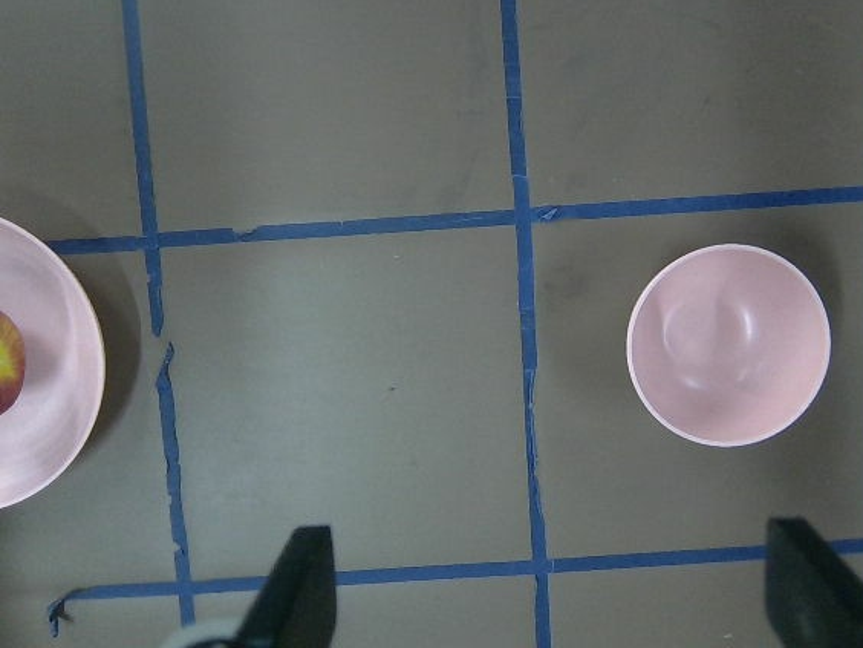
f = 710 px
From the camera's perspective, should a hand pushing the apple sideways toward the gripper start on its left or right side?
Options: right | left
left
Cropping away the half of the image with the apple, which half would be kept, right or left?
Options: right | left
right
